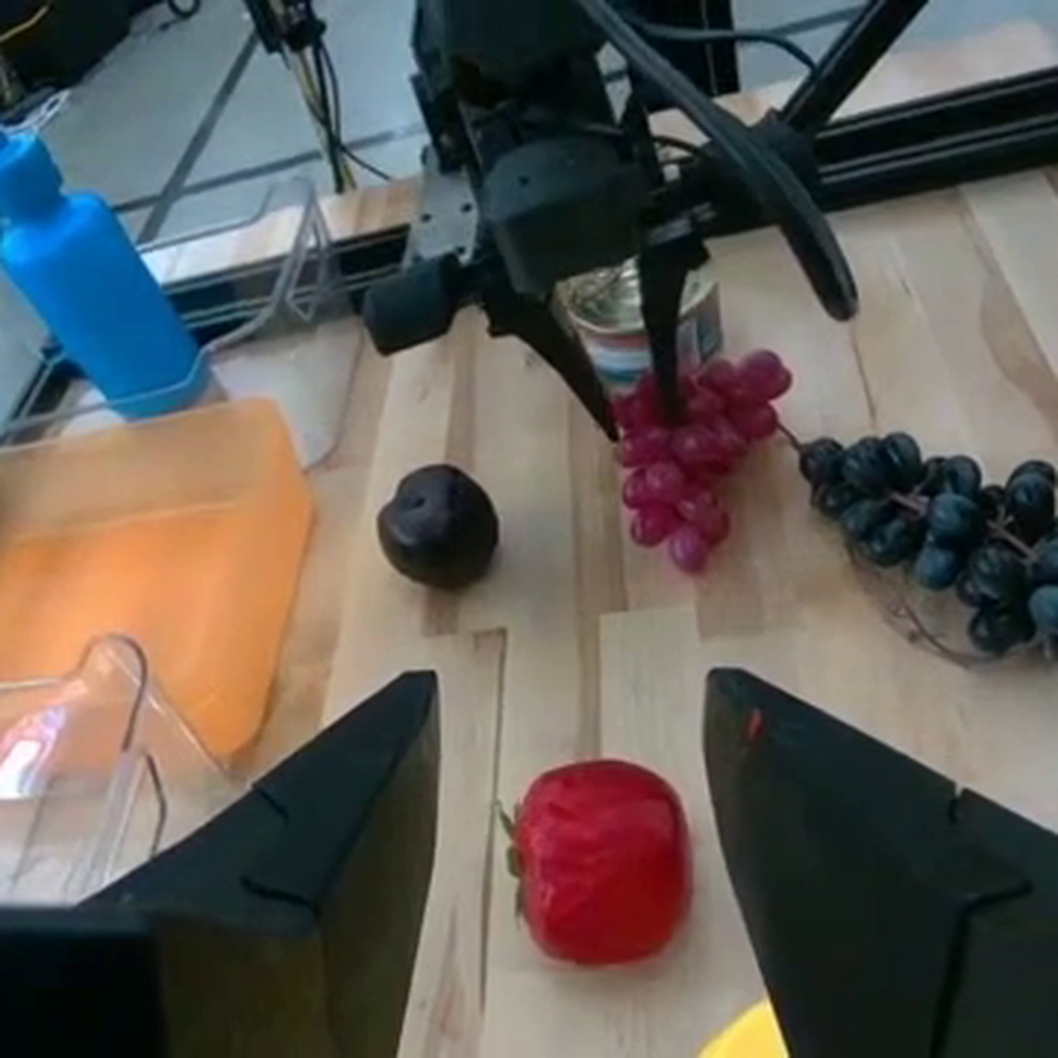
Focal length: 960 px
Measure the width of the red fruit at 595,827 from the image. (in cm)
5.7
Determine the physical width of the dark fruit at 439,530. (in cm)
5.6
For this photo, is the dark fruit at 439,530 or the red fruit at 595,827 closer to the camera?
red fruit
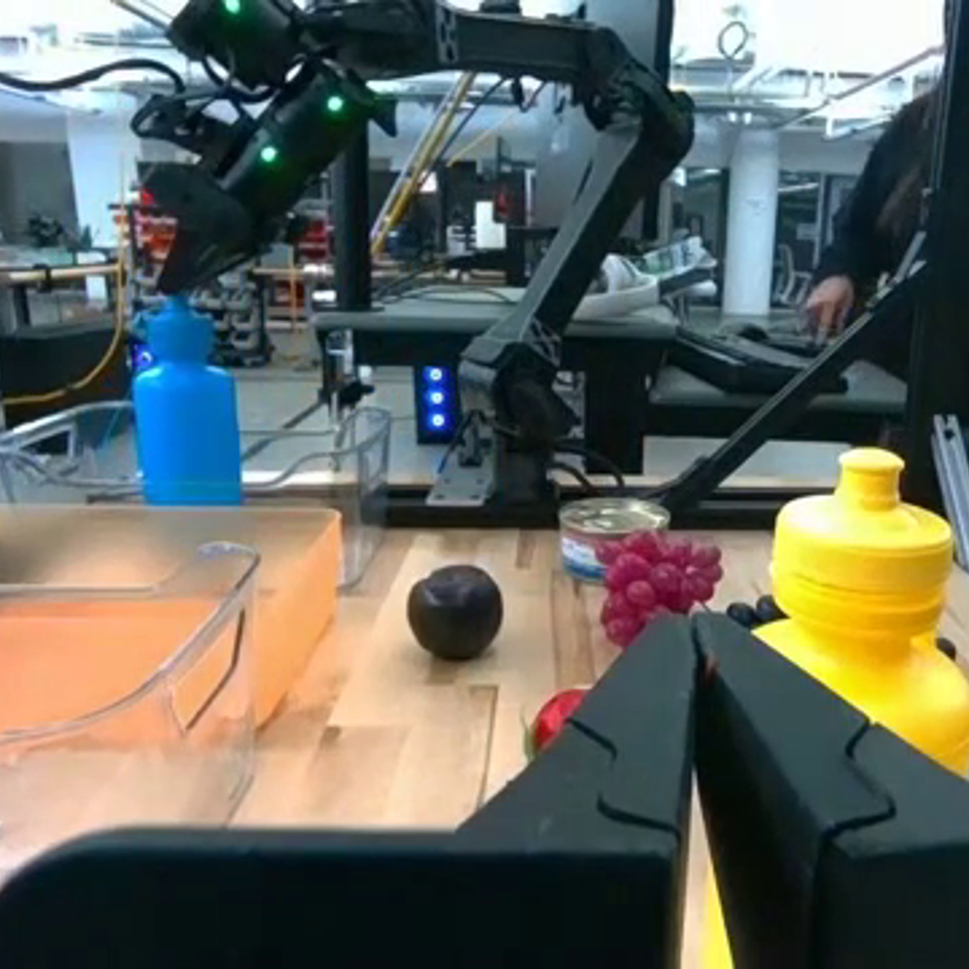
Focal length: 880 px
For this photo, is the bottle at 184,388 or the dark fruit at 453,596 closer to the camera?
dark fruit
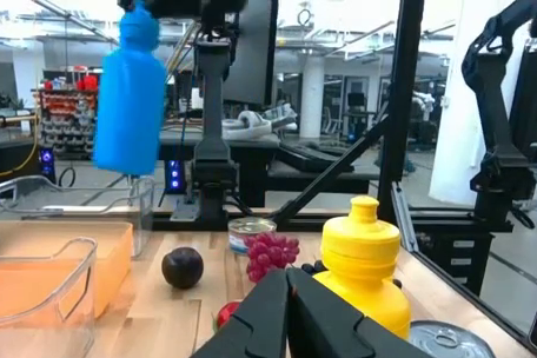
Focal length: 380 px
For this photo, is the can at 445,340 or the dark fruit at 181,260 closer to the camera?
can
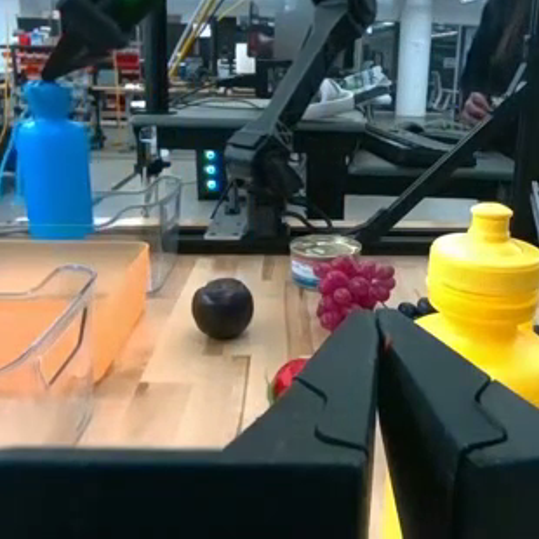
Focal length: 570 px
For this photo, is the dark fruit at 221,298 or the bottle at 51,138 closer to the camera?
dark fruit
